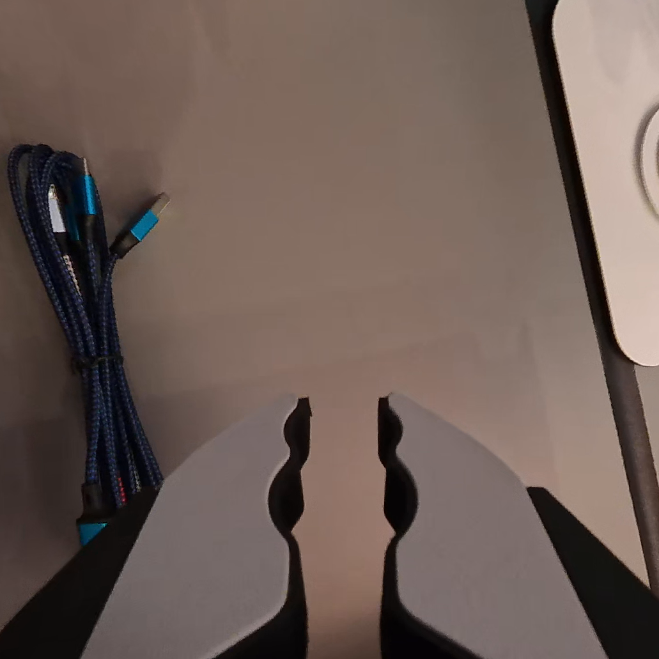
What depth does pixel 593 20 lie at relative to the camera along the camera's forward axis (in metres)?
0.34

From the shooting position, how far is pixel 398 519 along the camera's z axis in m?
0.10

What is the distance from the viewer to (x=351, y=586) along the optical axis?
242mm

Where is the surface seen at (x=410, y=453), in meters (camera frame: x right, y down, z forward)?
(0.017, 0.026, 0.102)

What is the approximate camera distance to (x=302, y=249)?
267 mm

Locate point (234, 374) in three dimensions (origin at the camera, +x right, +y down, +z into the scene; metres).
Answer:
(-0.045, 0.025, 0.247)

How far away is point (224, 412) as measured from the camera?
242 mm

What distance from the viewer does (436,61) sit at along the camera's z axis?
0.31 m

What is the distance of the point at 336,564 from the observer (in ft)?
0.79

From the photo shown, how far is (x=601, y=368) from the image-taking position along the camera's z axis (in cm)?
30.8

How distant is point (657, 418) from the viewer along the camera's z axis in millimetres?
315
